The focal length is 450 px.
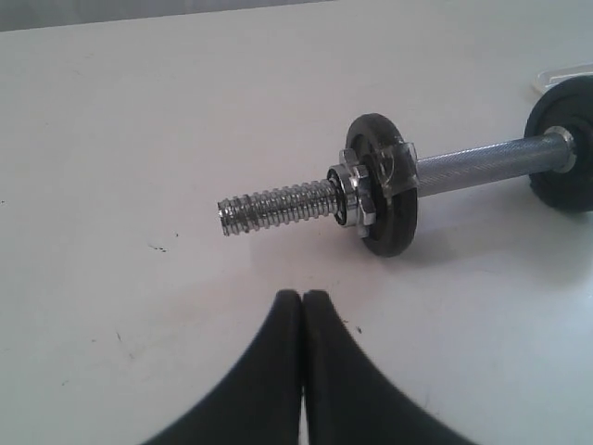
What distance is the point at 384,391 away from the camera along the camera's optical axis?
7.4cm

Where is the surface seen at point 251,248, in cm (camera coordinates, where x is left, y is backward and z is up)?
(3.0, -31.8, -3.3)

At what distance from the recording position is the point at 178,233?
331 millimetres

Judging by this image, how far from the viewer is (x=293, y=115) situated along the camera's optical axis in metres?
0.454

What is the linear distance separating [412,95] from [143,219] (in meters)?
0.297

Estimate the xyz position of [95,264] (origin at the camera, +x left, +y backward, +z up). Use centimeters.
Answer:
(13.4, -31.0, -4.2)

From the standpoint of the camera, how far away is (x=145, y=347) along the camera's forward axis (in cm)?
26.2

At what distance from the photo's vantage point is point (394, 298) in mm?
281

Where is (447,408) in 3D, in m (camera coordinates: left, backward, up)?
(-0.076, -0.229, -0.102)

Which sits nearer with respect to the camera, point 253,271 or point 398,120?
point 253,271

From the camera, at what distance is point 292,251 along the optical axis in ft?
1.031

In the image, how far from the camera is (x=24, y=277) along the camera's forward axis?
30.3 centimetres

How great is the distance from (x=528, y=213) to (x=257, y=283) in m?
0.205

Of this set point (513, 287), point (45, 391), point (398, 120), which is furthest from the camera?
point (398, 120)

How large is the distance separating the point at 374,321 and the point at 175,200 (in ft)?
0.598

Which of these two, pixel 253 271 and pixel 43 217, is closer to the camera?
pixel 253 271

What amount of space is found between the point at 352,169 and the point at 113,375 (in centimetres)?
17.8

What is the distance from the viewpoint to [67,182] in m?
0.381

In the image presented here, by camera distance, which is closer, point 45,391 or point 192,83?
point 45,391

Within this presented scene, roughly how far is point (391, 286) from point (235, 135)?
0.216m

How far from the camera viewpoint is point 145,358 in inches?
10.08

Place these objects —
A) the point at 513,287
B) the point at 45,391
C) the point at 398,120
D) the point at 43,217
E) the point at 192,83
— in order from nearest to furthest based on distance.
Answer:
the point at 45,391
the point at 513,287
the point at 43,217
the point at 398,120
the point at 192,83

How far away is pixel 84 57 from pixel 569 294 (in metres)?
0.566
